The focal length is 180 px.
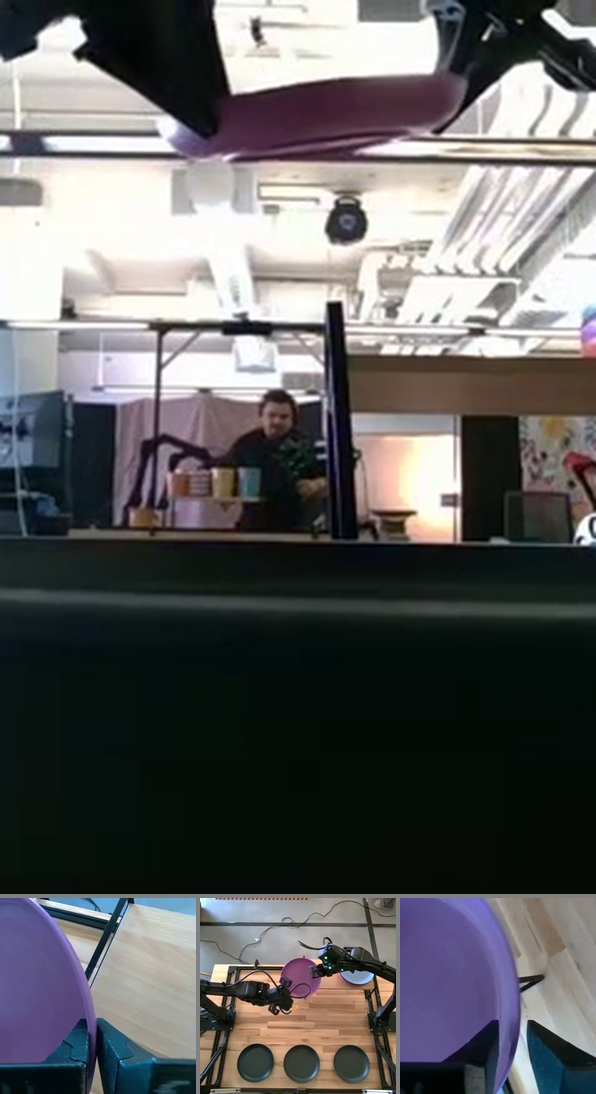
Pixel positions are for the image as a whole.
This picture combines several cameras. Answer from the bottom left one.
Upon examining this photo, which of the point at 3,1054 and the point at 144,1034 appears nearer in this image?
the point at 3,1054

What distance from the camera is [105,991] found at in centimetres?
27.7

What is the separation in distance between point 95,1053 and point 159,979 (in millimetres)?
202

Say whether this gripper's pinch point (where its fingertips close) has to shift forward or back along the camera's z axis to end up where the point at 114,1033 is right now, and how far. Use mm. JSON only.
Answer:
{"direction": "back", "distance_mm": 25}

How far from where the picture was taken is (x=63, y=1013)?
0.416 ft

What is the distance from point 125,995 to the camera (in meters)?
0.270

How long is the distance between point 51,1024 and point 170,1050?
0.178m

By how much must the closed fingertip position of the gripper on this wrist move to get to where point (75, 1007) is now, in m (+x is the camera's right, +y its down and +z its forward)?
(-0.012, -0.011, 0.008)

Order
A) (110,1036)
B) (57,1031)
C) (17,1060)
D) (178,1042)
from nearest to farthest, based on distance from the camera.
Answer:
1. (110,1036)
2. (57,1031)
3. (17,1060)
4. (178,1042)

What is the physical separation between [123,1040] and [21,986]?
0.106 m

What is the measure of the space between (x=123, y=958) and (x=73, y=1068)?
260 mm

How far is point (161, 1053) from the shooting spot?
248 mm

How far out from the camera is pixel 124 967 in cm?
27.8

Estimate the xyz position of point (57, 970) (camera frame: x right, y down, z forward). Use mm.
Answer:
(-28, -18, 122)

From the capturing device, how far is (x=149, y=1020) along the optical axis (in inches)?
10.12

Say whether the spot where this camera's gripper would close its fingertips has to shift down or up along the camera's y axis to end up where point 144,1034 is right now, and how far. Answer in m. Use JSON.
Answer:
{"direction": "down", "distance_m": 0.035}

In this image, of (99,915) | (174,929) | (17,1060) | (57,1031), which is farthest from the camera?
(99,915)

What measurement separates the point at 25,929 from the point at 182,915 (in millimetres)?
239

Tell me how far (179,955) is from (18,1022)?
232 mm

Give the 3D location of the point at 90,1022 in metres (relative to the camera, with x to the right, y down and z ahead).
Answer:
(-0.004, 0.013, 0.089)

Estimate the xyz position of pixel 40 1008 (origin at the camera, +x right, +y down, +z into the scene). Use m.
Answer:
(-0.047, 0.010, 0.140)

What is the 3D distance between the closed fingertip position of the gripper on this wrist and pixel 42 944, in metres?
0.068

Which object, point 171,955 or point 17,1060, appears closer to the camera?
point 17,1060

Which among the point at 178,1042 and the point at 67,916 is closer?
the point at 178,1042

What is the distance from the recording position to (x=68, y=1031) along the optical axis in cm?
12.6

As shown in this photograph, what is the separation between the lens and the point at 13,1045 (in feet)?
0.515

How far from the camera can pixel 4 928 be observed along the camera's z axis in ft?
0.445
